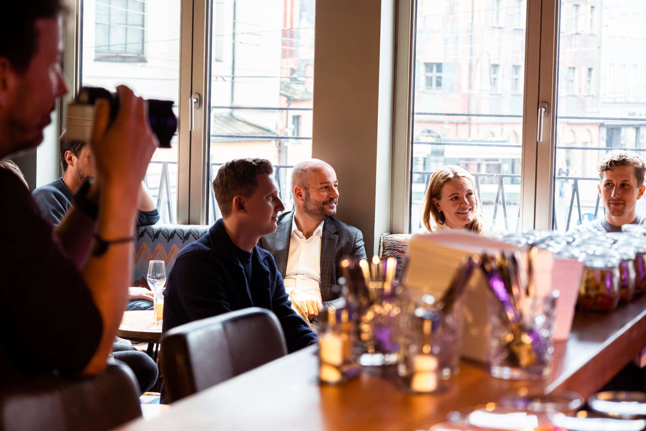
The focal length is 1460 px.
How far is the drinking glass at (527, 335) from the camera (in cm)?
226.9
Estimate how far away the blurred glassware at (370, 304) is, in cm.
233.0
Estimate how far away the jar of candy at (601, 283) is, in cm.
319.2
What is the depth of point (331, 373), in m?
2.200
